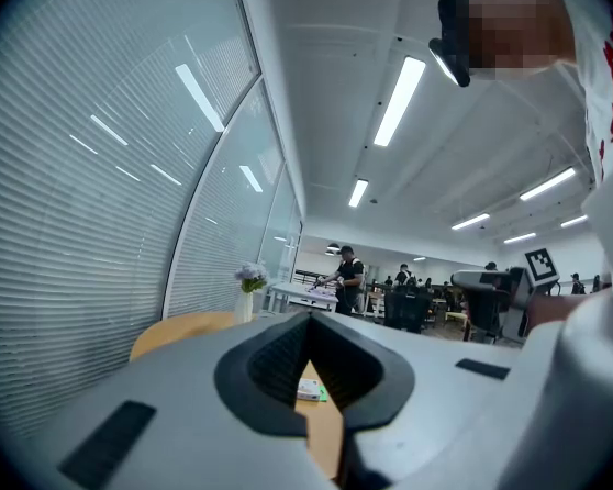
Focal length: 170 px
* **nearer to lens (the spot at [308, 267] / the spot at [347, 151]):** The spot at [347, 151]
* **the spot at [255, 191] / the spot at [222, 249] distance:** 0.6 metres
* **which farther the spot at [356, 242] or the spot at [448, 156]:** The spot at [356, 242]
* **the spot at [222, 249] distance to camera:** 1.0 metres
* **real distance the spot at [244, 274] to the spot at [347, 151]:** 3.3 metres
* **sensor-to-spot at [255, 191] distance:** 1.3 metres
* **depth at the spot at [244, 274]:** 0.6 metres
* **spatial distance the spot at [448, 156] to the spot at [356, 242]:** 3.1 metres
